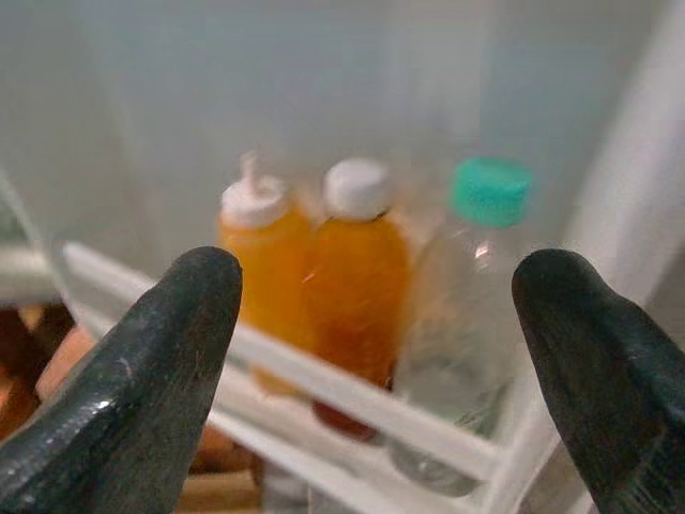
Q: Is the white cap at column 358, row 182 narrow enough to fit in a gripper that opens to 0.041 m?
A: yes
Q: With respect to the image's vertical axis, is the white cap at column 358, row 182 displaced down or up from the bottle?
A: up
